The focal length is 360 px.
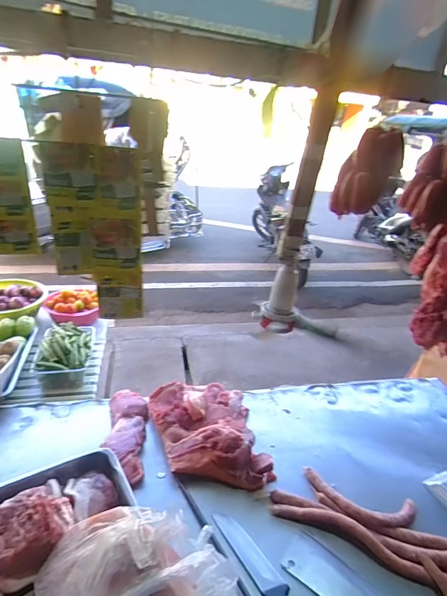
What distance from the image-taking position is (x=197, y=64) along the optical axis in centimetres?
57.7

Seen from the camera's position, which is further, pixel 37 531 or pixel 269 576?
pixel 269 576

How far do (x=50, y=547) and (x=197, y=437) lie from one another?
1.366ft

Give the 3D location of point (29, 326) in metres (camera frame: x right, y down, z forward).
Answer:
(-0.681, 0.099, 1.255)

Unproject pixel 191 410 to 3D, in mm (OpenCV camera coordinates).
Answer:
(-85, 296, 939)

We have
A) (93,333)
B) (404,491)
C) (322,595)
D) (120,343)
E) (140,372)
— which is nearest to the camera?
(322,595)

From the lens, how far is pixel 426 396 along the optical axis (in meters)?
1.241

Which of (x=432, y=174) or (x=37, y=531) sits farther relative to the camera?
(x=432, y=174)

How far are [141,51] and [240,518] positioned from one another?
0.912m

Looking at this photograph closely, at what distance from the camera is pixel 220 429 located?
35.06 inches

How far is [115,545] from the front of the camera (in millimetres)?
466

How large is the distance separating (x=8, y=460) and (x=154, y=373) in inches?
58.66

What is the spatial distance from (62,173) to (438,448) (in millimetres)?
1146

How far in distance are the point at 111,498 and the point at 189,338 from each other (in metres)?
2.074

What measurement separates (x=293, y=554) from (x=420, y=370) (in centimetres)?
170.3

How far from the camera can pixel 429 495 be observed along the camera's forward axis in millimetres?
881

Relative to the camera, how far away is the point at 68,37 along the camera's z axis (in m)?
0.503

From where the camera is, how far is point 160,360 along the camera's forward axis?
95.59 inches

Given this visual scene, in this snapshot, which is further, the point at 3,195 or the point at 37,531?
the point at 3,195

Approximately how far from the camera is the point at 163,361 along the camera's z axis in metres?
2.433

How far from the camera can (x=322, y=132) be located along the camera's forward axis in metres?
0.631

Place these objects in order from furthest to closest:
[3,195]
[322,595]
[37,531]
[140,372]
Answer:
1. [140,372]
2. [322,595]
3. [3,195]
4. [37,531]

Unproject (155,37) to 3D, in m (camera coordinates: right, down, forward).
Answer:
(-0.100, -0.385, 0.529)
